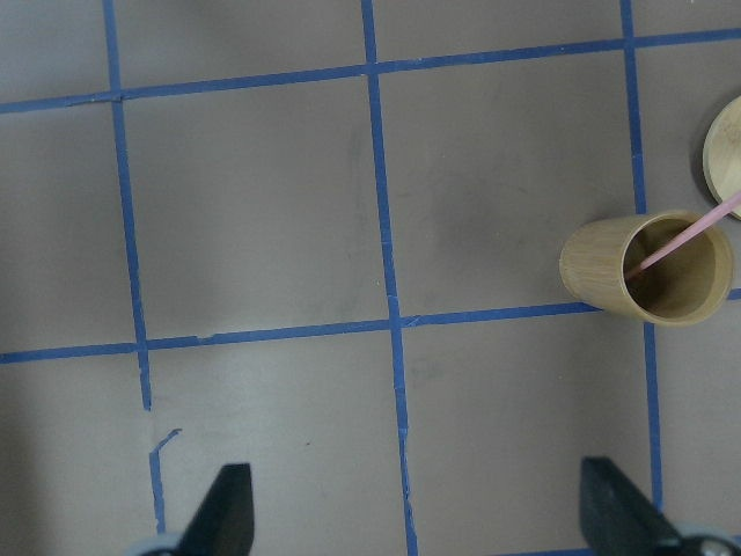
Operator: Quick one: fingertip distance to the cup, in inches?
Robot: 13.9 in
